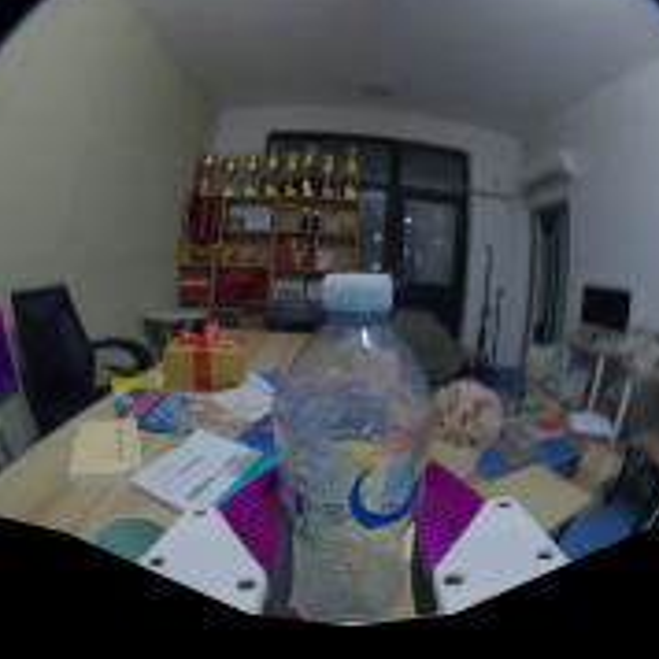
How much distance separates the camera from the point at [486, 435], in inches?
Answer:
It's roughly 16.3 in from the lens.
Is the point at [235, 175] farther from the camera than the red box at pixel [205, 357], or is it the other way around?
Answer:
the point at [235, 175]
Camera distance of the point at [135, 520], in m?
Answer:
It's 0.205 m away.
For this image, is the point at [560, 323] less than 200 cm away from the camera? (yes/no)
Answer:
no
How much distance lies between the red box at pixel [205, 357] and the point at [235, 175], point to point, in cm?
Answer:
Just about 314.1 cm.
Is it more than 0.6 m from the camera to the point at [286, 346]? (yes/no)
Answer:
yes
